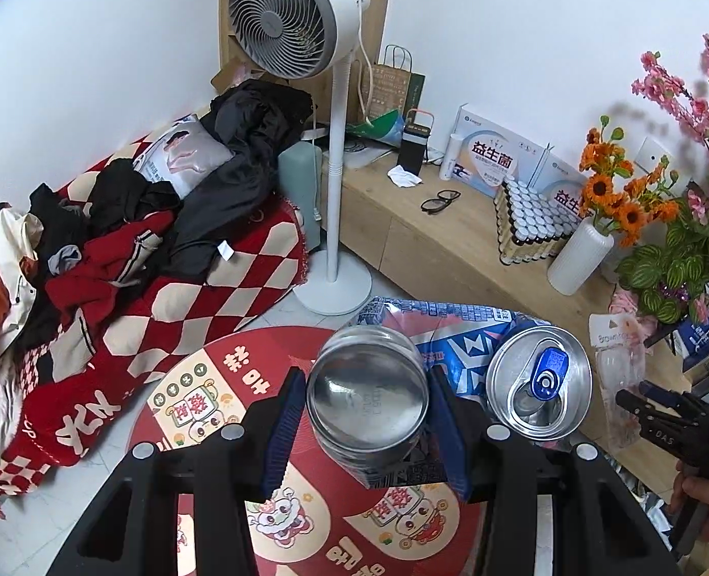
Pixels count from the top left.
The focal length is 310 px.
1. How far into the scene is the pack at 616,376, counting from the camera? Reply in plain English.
From the lens, the pack at 616,376 is about 0.244 m away.
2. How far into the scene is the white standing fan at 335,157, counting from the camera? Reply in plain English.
From the lens, the white standing fan at 335,157 is about 0.763 m away.
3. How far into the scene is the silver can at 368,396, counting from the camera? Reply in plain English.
From the lens, the silver can at 368,396 is about 0.113 m away.
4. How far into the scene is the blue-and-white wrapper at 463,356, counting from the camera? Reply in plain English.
From the lens, the blue-and-white wrapper at 463,356 is about 0.130 m away.
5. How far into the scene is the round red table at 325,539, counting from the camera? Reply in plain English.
From the lens, the round red table at 325,539 is about 0.345 m away.
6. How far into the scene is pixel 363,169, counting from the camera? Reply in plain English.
From the lens, pixel 363,169 is about 0.891 m away.
